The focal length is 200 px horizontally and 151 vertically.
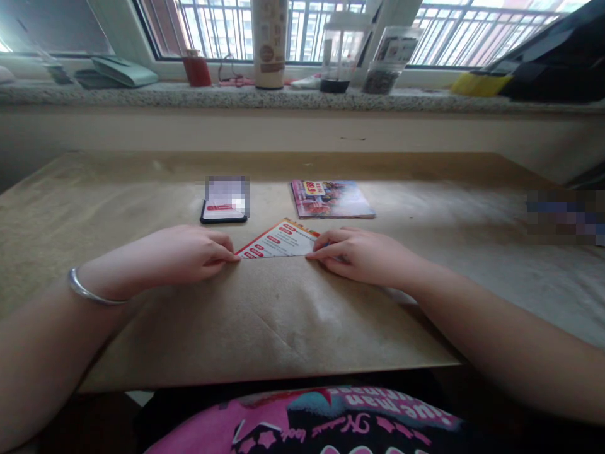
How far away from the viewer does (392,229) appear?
1.195 feet

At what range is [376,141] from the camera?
0.573 m

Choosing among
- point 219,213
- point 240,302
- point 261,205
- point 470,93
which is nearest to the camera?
point 240,302

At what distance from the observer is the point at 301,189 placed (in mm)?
419

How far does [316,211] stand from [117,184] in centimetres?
41.4

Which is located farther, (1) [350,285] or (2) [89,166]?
(2) [89,166]

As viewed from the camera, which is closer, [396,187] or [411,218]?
[411,218]

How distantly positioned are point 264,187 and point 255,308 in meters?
0.300

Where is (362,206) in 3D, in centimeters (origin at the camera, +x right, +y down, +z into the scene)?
(11.1, -5.2, 40.2)

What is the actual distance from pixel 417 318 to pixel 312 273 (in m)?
0.138

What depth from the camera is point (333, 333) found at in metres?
0.228

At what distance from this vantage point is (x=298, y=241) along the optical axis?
1.048ft

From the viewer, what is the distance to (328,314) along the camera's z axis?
243 millimetres

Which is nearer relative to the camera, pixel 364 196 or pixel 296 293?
pixel 296 293

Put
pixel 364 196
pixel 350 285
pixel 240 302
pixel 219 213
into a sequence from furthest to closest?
pixel 364 196 → pixel 219 213 → pixel 350 285 → pixel 240 302

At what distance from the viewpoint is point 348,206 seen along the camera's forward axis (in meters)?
0.398

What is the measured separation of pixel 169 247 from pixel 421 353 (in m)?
0.295

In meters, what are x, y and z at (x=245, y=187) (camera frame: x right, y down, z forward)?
(-0.116, -0.106, 0.399)

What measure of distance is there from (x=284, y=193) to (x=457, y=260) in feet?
1.026

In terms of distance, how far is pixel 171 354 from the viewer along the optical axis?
187mm

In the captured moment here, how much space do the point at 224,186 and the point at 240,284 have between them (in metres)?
0.264

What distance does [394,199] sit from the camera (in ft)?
1.429

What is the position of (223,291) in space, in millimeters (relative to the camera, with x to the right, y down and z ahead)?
(-99, 109, 243)
